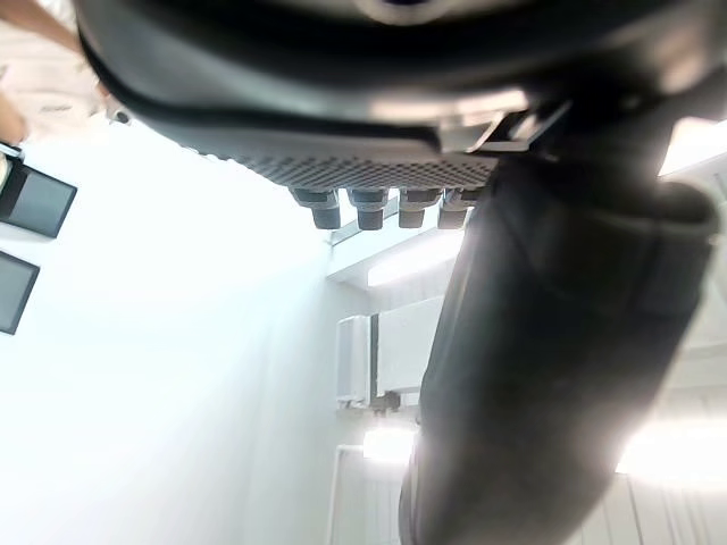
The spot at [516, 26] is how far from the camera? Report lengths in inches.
It's about 1.5 inches away.
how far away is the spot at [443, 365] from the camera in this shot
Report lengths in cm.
It's roughly 6.3 centimeters from the lens.
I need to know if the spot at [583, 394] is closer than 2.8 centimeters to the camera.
No.
